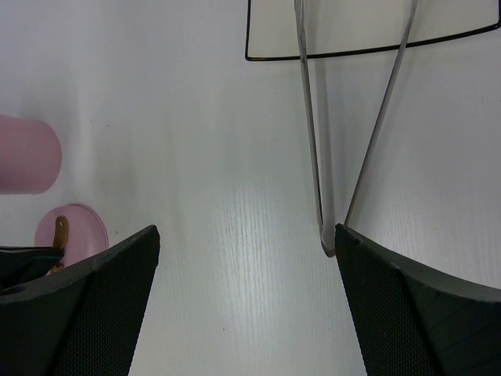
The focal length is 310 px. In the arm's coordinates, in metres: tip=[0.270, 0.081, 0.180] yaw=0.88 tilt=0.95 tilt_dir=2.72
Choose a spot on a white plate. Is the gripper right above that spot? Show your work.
White plate: at (352, 30)
Going straight down, the gripper lands at: (304, 214)
Gap right in the image: about 0.050 m
Gap up in the image: about 0.176 m
Image right, in the arm's axes = (cos(yaw), sin(yaw)) = (cos(0.88), sin(0.88)) = (0.637, 0.771)
Image up, in the arm's axes = (-sin(yaw), cos(yaw)) = (-0.771, 0.637)
Move = gap right * image right + gap up * image up = 0.050 * (0.637, 0.771) + 0.176 * (-0.771, 0.637) = (-0.104, 0.151) m
New position = tip + move = (0.270, 0.081) + (-0.104, 0.151) = (0.166, 0.232) m
Distance to move = sqrt((-0.104)^2 + 0.151^2) = 0.183 m
Lined up (within 0.02 m)? 0.183 >= 0.02, so no
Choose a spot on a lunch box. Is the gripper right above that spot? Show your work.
Lunch box: at (27, 153)
Going straight down, the gripper lands at: (304, 214)
Gap right in the image: about -0.335 m
Gap up in the image: about 0.076 m
Image right, in the arm's axes = (cos(yaw), sin(yaw)) = (cos(0.88), sin(0.88)) = (0.637, 0.771)
Image up, in the arm's axes = (-sin(yaw), cos(yaw)) = (-0.771, 0.637)
Move = gap right * image right + gap up * image up = -0.335 * (0.637, 0.771) + 0.076 * (-0.771, 0.637) = (-0.272, -0.210) m
New position = tip + move = (0.270, 0.081) + (-0.272, -0.210) = (-0.002, -0.129) m
Distance to move = sqrt((-0.272)^2 + (-0.210)^2) = 0.344 m
Lined up (within 0.02 m)? 0.344 >= 0.02, so no
